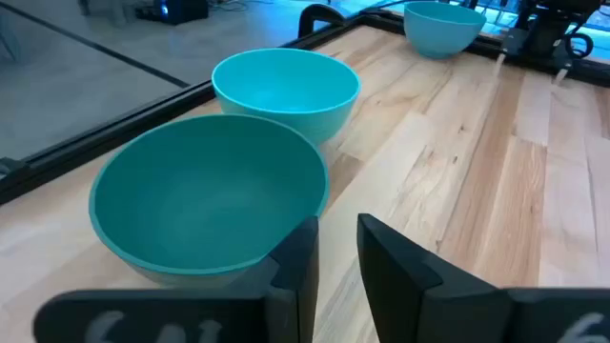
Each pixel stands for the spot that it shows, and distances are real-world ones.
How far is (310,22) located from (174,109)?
1.359ft

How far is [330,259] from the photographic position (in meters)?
0.24

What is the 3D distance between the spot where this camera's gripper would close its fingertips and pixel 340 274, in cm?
14.0

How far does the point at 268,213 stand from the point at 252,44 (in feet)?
9.85

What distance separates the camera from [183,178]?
0.853ft

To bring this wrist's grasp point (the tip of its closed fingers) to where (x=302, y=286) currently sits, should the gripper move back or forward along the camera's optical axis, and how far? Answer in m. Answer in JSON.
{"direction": "back", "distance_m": 0.049}

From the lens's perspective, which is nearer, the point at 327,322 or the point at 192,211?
the point at 327,322

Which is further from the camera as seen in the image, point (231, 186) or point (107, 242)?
point (231, 186)

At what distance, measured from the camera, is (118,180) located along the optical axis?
8.26 inches

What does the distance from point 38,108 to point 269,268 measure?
8.074ft

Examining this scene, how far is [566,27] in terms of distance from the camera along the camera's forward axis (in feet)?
1.79

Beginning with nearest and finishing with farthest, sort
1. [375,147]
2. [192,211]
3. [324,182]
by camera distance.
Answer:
[324,182] → [192,211] → [375,147]

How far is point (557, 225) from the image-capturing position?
0.953ft

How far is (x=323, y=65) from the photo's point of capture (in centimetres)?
36.6

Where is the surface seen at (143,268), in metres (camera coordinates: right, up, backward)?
(-0.081, -0.046, -0.152)

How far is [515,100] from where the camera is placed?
19.18 inches

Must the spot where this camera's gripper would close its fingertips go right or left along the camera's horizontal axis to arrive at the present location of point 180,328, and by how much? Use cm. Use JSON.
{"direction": "left", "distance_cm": 2.5}

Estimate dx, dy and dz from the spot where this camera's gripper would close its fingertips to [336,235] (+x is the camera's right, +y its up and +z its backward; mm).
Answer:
(15, -33, -153)

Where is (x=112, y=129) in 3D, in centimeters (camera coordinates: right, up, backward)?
(-20.8, 4.9, -32.7)

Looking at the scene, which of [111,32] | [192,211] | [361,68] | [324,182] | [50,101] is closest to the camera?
[324,182]

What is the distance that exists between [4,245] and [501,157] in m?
0.49

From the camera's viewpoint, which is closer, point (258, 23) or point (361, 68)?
point (361, 68)

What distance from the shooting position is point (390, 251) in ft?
0.25

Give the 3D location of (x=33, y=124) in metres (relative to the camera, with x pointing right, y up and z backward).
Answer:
(-1.558, 0.286, -1.736)

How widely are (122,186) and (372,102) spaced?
341 mm

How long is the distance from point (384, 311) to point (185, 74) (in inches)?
101.57

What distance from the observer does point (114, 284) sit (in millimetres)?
214
